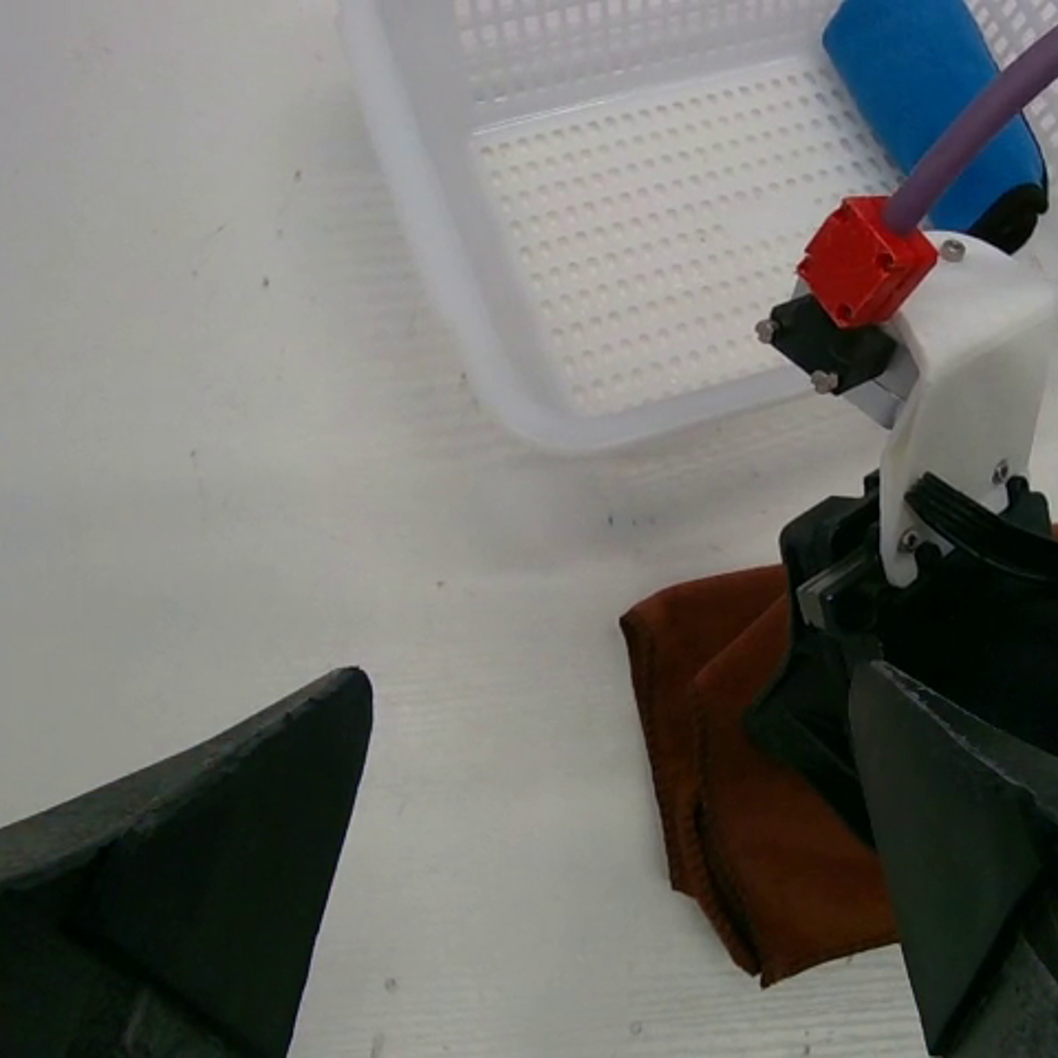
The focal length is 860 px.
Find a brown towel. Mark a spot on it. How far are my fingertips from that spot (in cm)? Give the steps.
Where the fingertips would meet: at (612, 678), depth ≈ 14.8 cm
Brown towel: at (790, 891), depth ≈ 32.9 cm
Ahead = object depth - fingertip depth = 32.9 - 14.8 = 18.1 cm
Right of the fingertips ≈ 5.8 cm
Down from the fingertips ≈ 11.2 cm
Total distance = √(ahead² + right² + down²) = √(18.1² + 5.8² + 11.2²) = 22.1 cm
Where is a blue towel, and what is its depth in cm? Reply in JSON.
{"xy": [913, 60], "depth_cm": 42.0}
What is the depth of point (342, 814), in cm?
13.3
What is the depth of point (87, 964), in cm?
7.2
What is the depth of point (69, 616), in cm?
34.5
